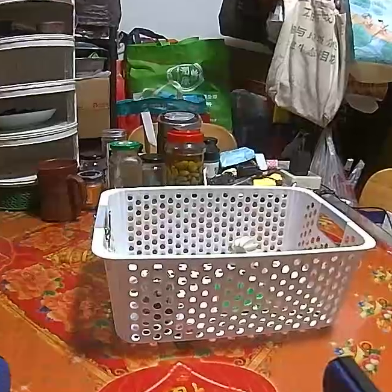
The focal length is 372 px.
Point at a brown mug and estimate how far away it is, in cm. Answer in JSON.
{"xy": [56, 190], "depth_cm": 69.8}
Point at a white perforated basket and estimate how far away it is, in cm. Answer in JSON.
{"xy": [230, 259], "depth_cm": 34.4}
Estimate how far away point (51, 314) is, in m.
0.459
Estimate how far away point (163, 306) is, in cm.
36.9
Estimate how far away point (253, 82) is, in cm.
140.3
